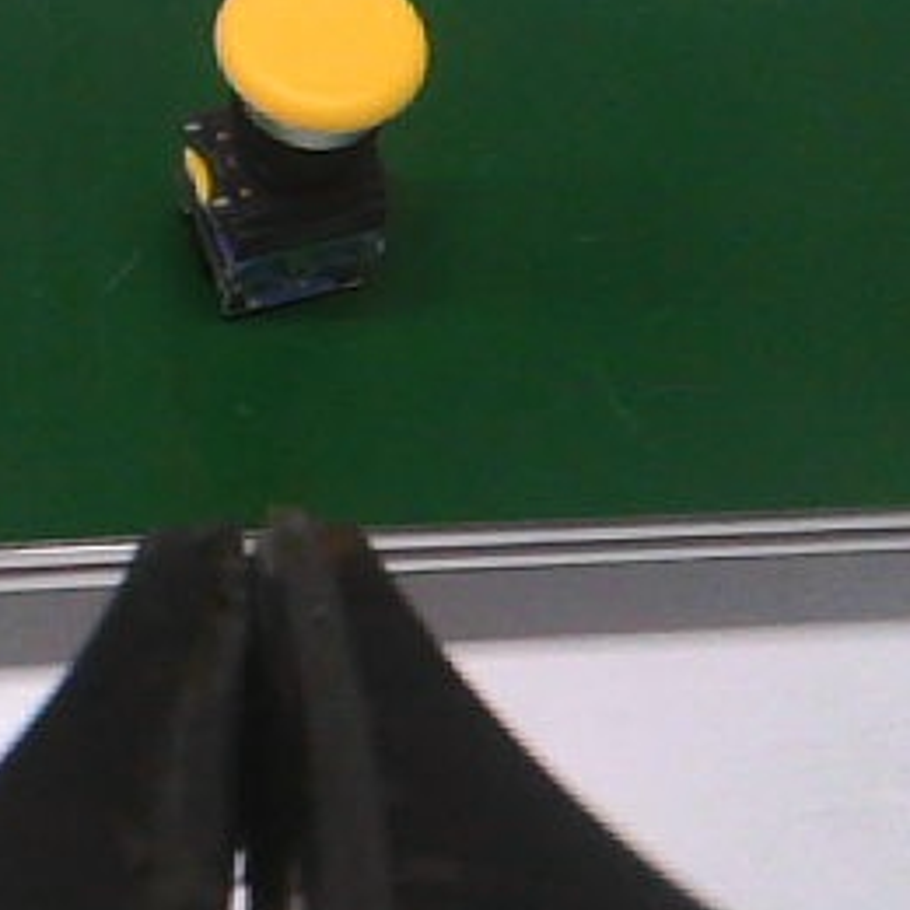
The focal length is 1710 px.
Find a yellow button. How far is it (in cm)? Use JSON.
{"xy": [320, 43], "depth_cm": 30.5}
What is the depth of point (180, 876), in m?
0.08
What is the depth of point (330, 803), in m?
0.08
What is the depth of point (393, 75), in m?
0.30
